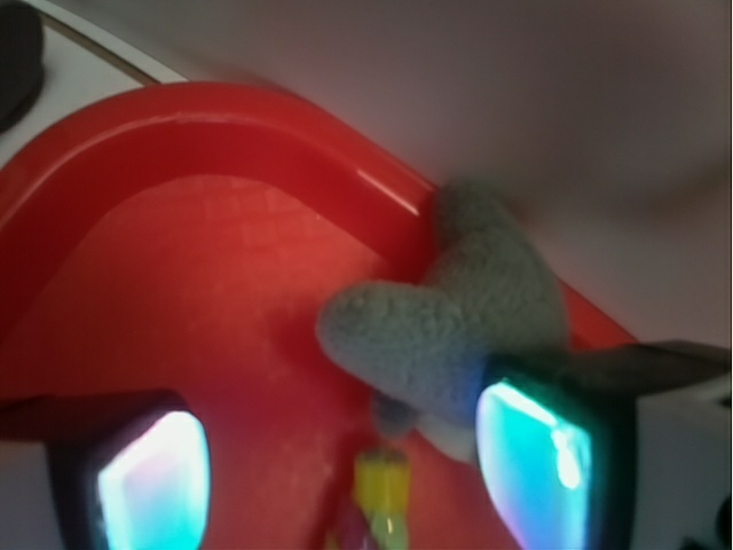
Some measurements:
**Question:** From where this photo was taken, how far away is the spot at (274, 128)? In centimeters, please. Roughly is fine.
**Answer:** 10 centimeters

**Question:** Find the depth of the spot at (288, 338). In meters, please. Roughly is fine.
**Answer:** 0.10 meters

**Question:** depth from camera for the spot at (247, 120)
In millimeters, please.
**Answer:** 99 millimeters

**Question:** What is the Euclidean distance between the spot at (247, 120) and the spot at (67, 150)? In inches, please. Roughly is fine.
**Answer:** 2 inches

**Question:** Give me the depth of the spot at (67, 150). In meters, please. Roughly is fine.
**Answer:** 0.09 meters

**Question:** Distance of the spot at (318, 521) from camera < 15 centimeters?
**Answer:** Yep

